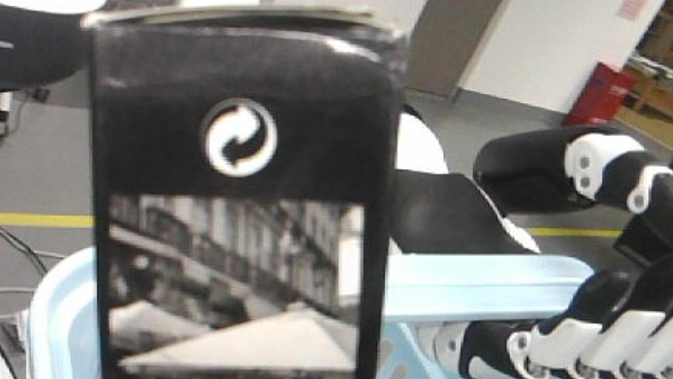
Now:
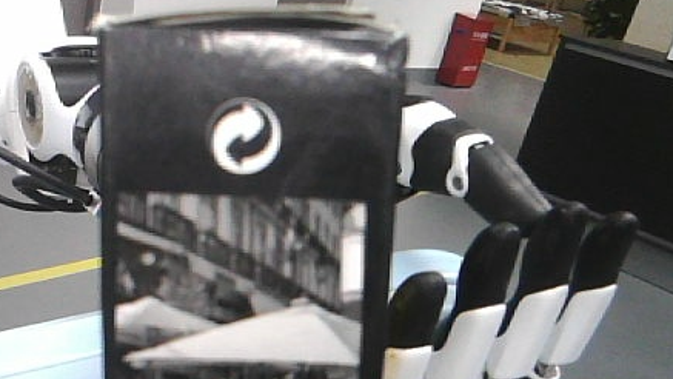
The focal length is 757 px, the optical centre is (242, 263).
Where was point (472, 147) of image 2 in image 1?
[656, 175]
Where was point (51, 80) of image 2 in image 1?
hidden
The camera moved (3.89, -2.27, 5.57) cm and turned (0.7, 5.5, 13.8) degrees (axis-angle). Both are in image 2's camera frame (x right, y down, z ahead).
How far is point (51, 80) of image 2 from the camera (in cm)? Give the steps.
In image 1: hidden, so can't triangulate
Depth ≈ 32.5 cm
